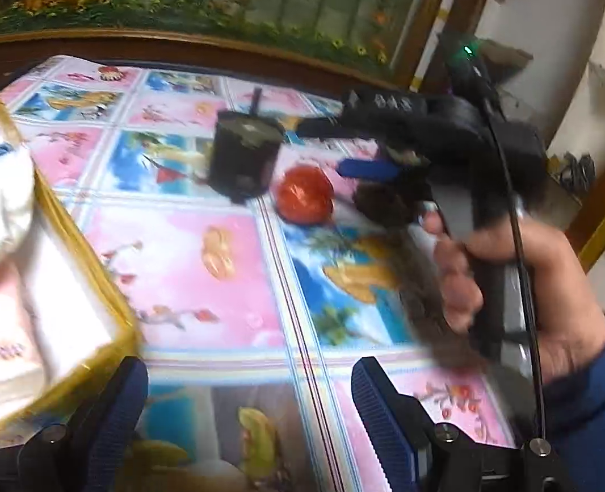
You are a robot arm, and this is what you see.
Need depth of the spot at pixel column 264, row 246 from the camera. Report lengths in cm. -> Around 26.5 centimetres
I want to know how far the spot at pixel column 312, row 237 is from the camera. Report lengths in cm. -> Around 29.4 centimetres
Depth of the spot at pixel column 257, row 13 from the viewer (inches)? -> Around 45.8 inches
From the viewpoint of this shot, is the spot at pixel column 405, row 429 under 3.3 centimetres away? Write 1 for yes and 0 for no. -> 0
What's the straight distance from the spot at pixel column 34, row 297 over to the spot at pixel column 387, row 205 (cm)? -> Around 30.7 centimetres
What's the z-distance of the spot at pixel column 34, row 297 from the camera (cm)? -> Around 15.4 centimetres
